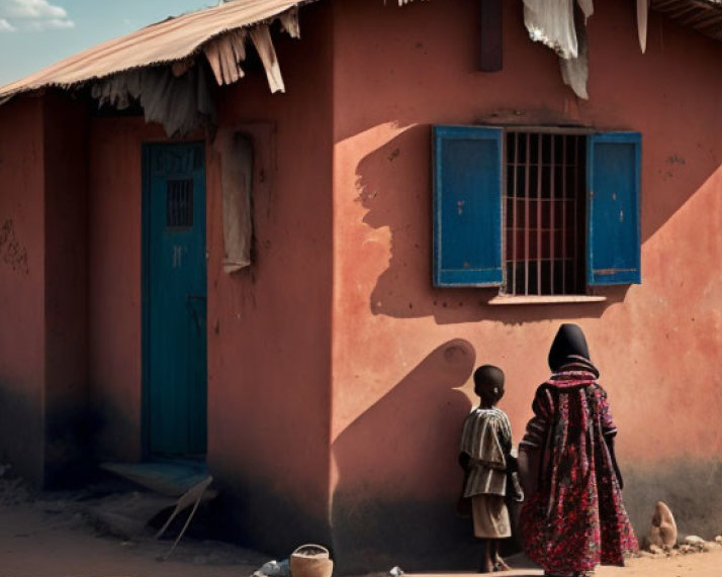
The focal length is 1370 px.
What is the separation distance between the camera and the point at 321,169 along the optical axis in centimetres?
743

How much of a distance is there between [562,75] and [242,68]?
1.88 metres

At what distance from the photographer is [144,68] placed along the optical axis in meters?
7.45

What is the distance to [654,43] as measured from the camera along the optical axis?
327 inches

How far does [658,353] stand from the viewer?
329 inches

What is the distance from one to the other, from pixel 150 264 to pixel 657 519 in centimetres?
408

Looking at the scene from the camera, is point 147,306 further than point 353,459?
Yes

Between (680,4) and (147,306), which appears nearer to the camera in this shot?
(680,4)

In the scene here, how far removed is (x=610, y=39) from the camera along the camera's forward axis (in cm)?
813

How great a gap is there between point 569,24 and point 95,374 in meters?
4.72

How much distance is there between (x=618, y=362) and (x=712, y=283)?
895 millimetres

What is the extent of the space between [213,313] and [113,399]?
6.69 ft

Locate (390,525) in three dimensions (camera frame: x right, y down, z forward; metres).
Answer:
(0.16, 1.31, 7.54)

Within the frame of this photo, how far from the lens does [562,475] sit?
24.1 feet

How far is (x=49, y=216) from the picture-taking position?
10202 millimetres

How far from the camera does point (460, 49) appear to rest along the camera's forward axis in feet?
25.3

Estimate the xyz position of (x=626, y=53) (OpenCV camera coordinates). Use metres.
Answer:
(1.59, -1.41, 8.20)

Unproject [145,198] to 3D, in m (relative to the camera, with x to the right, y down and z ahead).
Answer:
(-1.57, -0.65, 9.96)

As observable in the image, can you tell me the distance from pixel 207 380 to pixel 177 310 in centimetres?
106

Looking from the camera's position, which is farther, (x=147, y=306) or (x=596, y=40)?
(x=147, y=306)

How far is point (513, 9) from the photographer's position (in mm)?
7806
